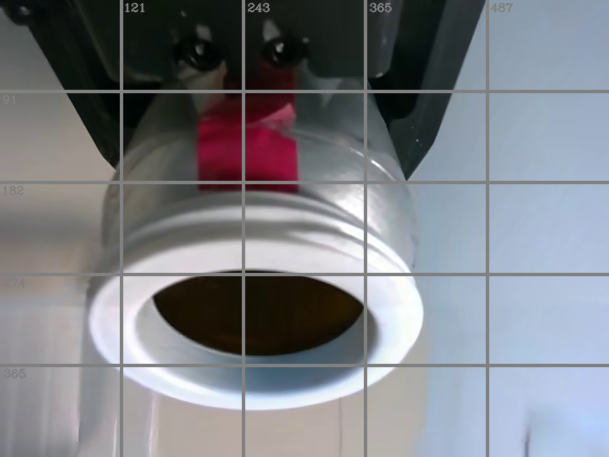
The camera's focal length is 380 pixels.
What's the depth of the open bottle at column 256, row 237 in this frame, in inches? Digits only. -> 2.0
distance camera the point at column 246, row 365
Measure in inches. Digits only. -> 3.0
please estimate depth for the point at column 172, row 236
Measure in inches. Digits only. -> 2.1
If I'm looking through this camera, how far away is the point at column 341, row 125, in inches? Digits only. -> 2.6
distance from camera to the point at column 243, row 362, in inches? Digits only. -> 3.0
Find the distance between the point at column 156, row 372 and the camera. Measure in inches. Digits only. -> 2.7
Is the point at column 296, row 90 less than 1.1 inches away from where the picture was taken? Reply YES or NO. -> NO.
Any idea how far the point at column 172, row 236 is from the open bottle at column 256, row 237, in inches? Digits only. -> 0.5
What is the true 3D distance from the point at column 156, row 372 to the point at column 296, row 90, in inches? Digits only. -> 2.3
